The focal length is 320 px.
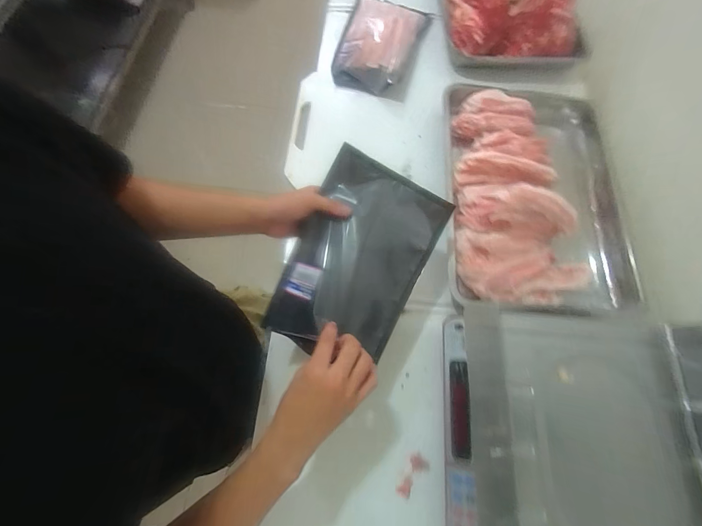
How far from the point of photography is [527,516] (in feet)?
1.270

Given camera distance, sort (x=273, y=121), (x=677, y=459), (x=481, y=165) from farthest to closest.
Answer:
(x=273, y=121)
(x=481, y=165)
(x=677, y=459)

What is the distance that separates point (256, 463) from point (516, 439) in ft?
1.064

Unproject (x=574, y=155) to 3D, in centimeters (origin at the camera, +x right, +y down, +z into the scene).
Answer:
(50.5, -24.3, 71.2)

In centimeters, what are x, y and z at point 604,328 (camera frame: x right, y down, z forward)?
(37.8, 9.7, 47.4)

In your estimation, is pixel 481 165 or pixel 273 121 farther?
pixel 273 121

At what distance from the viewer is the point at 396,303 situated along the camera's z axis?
48.7 centimetres

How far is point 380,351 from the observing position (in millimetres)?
461

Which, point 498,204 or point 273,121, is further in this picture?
point 273,121

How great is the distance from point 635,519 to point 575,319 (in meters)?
0.246

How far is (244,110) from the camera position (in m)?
2.003

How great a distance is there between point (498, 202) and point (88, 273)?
0.636 meters

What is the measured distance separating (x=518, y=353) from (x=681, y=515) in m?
0.252

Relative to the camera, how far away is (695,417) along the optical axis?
0.419 m

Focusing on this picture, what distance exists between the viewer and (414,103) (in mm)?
714

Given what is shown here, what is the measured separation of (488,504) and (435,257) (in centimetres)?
37.0

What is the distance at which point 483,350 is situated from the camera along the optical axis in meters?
0.474

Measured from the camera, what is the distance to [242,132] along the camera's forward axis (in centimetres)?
209.3

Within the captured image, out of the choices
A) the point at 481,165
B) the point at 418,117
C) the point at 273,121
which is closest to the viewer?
the point at 481,165

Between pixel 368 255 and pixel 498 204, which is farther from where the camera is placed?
pixel 498 204

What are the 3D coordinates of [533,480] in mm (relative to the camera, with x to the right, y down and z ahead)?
(230, 274, 403)

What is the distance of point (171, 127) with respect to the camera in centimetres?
210.7

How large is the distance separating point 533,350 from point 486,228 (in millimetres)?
219
